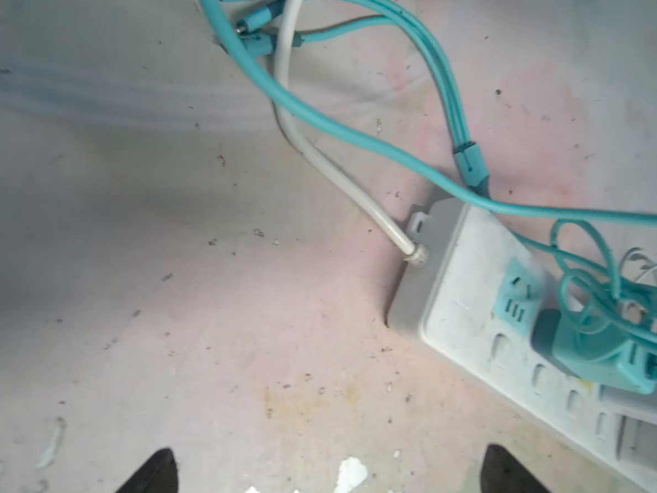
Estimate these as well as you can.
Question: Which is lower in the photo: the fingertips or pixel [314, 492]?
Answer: Pixel [314, 492]

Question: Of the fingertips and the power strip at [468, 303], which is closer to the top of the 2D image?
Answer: The power strip at [468, 303]

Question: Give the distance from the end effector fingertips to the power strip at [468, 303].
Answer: Roughly 4.7 inches

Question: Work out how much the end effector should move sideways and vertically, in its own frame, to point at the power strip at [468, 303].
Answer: 2.8 inches right / 1.0 inches down

